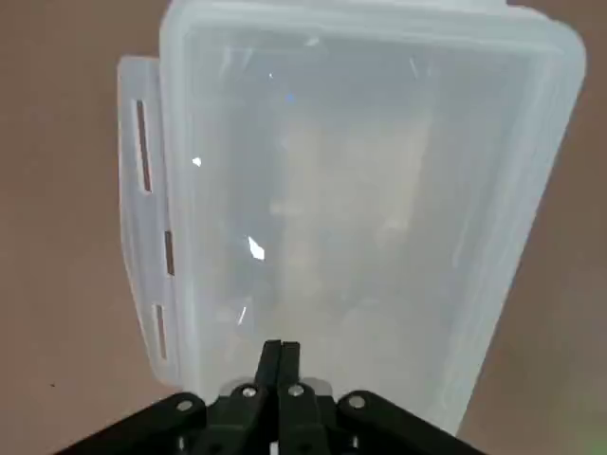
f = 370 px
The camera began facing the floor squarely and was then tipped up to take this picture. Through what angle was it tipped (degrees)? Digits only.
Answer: 23
